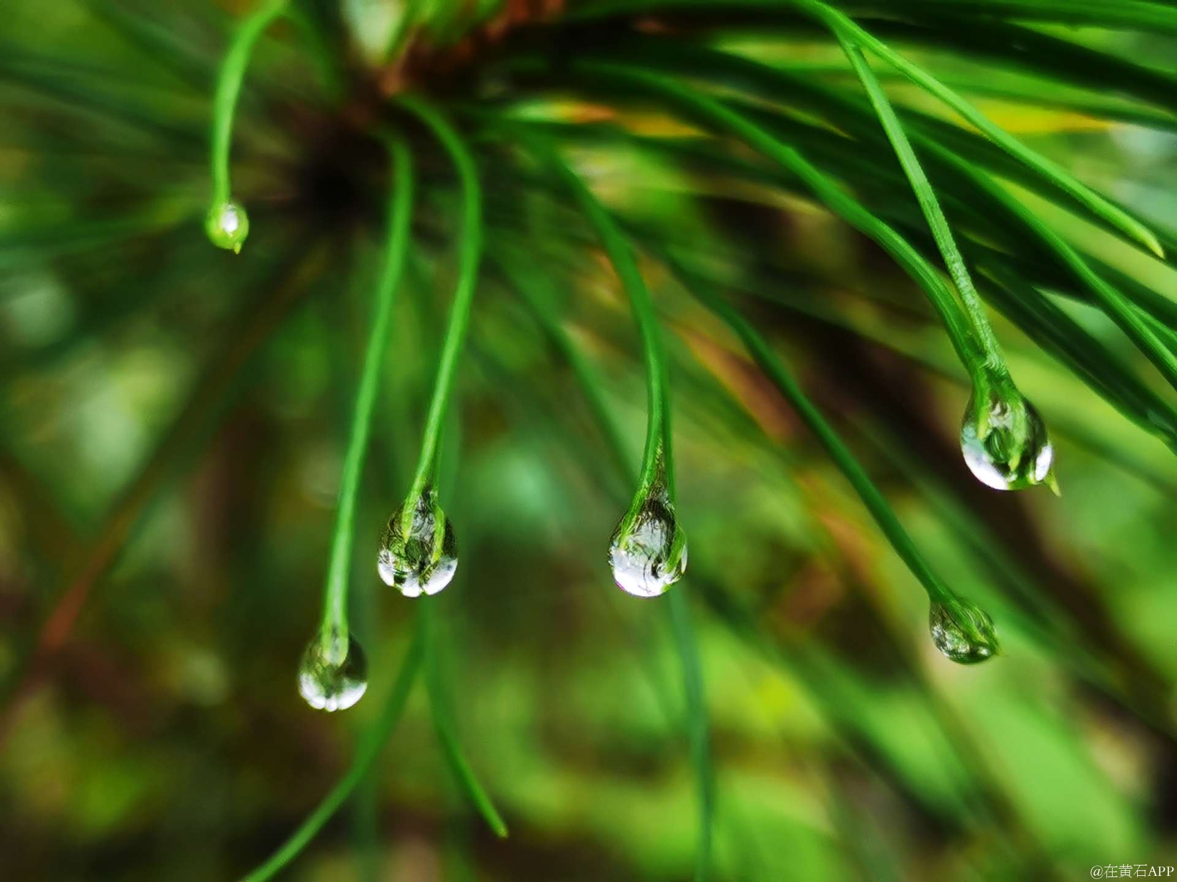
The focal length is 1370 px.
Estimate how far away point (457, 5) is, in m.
0.080
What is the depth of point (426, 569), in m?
0.057
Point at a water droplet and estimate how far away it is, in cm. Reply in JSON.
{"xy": [418, 548], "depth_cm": 5.6}
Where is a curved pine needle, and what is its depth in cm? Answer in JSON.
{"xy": [368, 393], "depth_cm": 6.0}
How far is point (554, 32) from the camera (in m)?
0.081
